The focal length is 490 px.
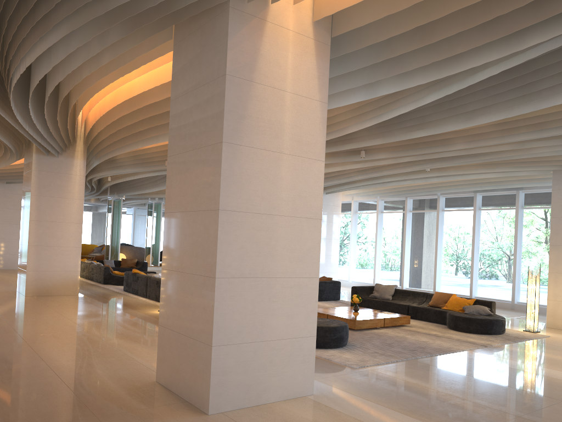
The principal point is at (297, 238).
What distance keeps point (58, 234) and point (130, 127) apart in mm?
4296

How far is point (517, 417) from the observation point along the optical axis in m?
4.80

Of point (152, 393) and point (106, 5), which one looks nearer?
point (106, 5)

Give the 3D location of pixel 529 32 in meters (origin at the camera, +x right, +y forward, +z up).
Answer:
(2.12, 4.45, 1.89)

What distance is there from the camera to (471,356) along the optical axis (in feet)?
24.6

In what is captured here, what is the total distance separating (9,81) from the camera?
21.6 ft

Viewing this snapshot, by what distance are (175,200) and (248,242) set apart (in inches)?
43.1

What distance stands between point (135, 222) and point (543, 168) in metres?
25.7

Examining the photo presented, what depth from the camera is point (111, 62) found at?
6.73 meters

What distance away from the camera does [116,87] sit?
799 cm

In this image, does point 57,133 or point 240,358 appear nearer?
point 240,358

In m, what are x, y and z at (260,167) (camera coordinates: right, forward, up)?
(-0.36, 4.73, 0.69)

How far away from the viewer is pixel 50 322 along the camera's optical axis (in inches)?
341

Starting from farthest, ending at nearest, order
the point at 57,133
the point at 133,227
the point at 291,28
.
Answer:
1. the point at 133,227
2. the point at 57,133
3. the point at 291,28

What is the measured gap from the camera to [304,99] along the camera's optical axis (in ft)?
16.6

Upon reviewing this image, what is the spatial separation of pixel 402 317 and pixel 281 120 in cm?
628

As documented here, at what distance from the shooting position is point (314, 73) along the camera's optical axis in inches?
202

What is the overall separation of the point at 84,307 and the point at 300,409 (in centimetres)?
758

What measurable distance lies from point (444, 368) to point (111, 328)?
5.47 metres

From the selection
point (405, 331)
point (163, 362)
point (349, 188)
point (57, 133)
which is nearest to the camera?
point (163, 362)

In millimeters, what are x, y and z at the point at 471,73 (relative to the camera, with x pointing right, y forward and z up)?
(1949, 5472, 1856)

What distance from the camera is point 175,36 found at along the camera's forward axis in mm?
5435
